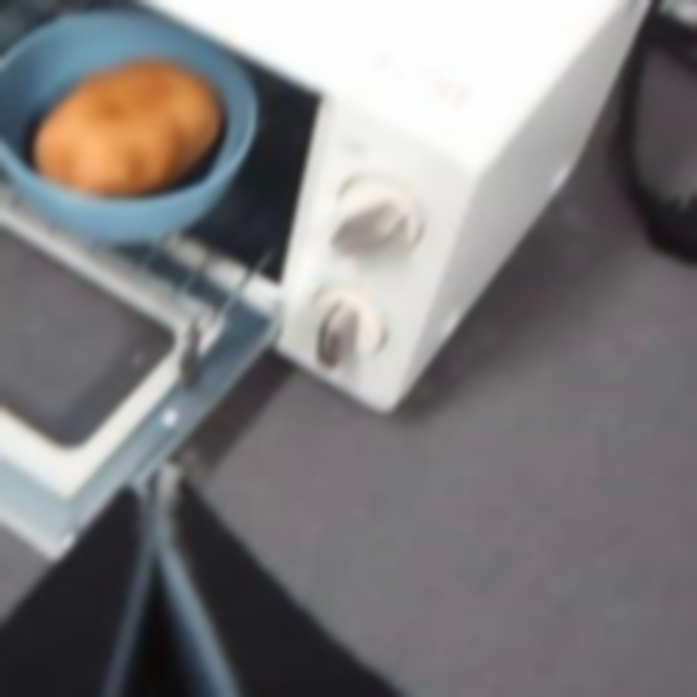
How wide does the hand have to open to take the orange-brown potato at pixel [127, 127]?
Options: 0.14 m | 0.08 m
0.08 m
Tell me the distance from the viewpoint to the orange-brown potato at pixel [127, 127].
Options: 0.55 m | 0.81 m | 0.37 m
0.55 m
